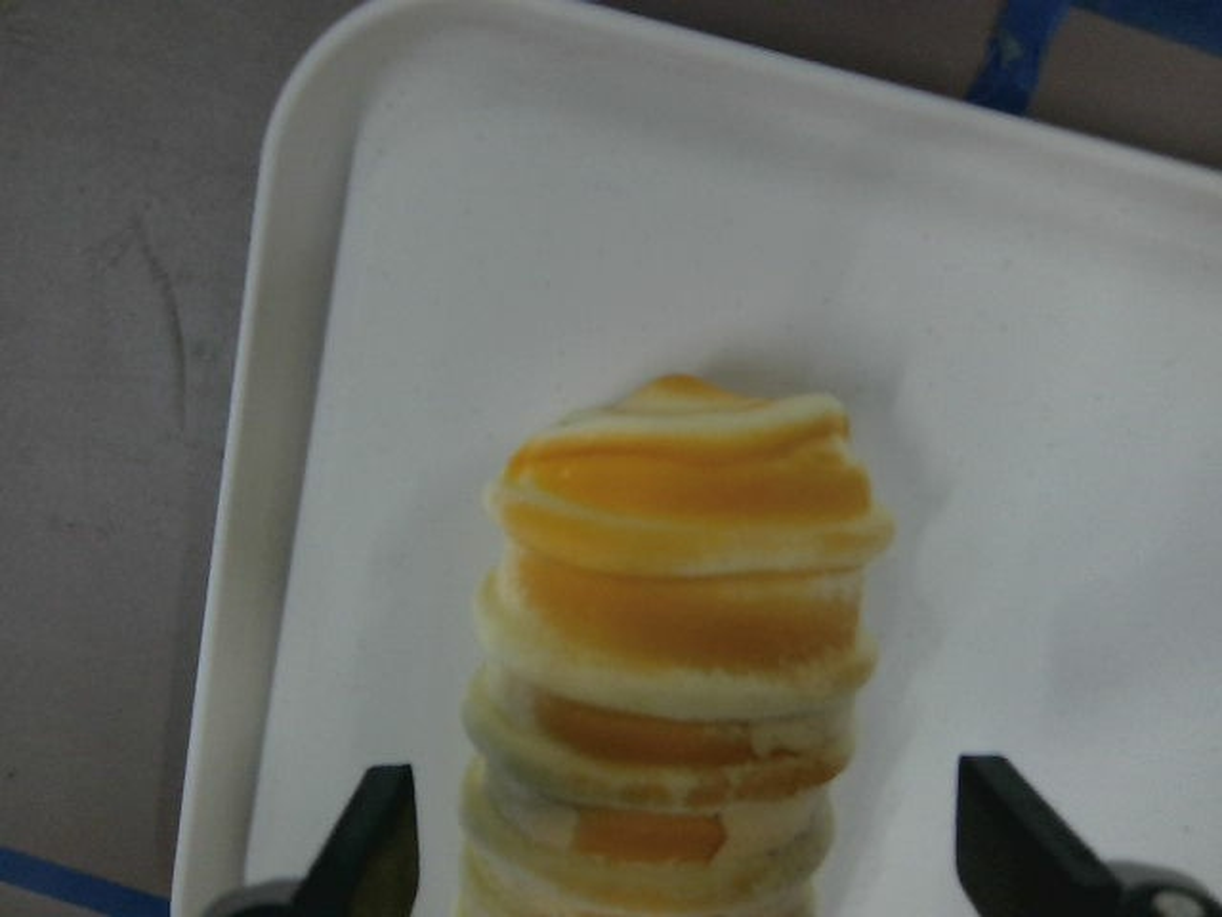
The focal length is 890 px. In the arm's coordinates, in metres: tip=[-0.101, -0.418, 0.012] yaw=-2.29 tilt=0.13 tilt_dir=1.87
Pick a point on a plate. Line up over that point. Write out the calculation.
Plate: at (531, 209)
Spot straight below the gripper: (680, 778)
Offset right in the picture: about -0.025 m
Offset up in the picture: about 0.100 m
Picture right, in the arm's axes = (cos(yaw), sin(yaw)) = (cos(-2.29), sin(-2.29)) = (-0.659, -0.752)
Picture up, in the arm's axes = (-sin(yaw), cos(yaw)) = (0.752, -0.659)
Move = offset right * picture right + offset up * picture up = -0.025 * (-0.659, -0.752) + 0.100 * (0.752, -0.659) = (0.092, -0.047) m
Goal = tip + move = (-0.101, -0.418) + (0.092, -0.047) = (-0.009, -0.465) m
Distance to move = sqrt(0.092^2 + (-0.047)^2) = 0.103 m
Lined up before the move (within 0.02 m)? 0.103 >= 0.02, so no
